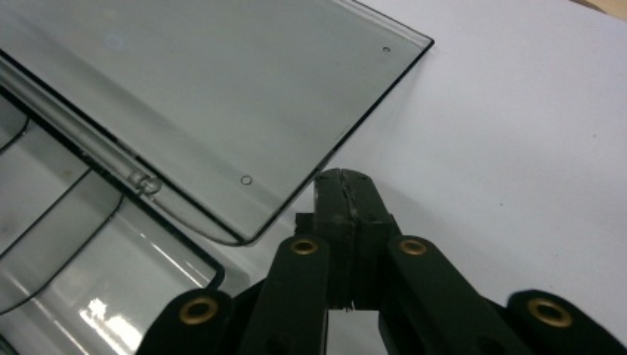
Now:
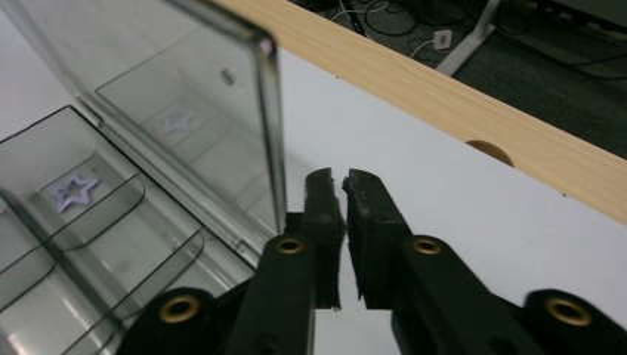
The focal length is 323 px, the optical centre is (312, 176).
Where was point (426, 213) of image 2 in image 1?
[489, 106]
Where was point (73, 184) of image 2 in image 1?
out of view
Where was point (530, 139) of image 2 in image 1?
out of view
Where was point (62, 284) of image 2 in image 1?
out of view
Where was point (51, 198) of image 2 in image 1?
out of view
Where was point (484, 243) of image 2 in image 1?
[590, 146]
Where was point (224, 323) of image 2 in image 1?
on the gripper
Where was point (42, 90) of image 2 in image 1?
out of view
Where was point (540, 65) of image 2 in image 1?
out of view
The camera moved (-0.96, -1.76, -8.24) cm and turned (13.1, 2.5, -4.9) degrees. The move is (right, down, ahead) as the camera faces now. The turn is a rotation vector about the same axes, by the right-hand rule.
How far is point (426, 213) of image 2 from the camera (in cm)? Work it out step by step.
In image 1: (489, 106)
Lens distortion: small
Corrected for the turn = (489, 106) rotated by (-13.1, -2.5, 4.9) degrees = (470, 196)
Disparity in x = 470 − 426 = 44 px
Pixels from centre = 470 − 312 = 158 px
Depth = (focal length × move right − pixels from centre × move ahead) ÷ disparity = (323 × (-0.96) − 158 × (-8.24)) ÷ 44 = (-310.08 − (-1301.92)) ÷ 44 = 991.84 ÷ 44 = 22.5 cm
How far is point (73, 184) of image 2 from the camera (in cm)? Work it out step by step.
In image 1: out of view, so can't triangulate
Depth by eye ≈ 22.1 cm
